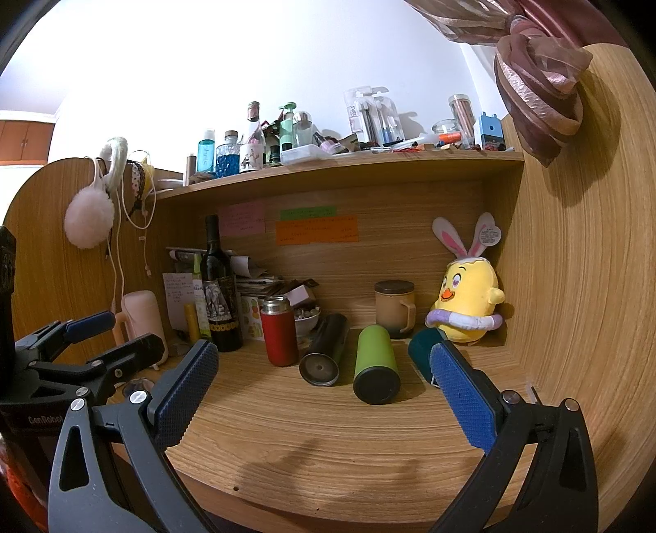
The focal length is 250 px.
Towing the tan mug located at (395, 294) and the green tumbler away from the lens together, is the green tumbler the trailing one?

Yes

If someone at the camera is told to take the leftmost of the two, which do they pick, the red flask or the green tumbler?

The red flask

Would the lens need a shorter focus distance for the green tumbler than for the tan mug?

Yes

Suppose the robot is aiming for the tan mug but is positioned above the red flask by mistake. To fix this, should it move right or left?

Right

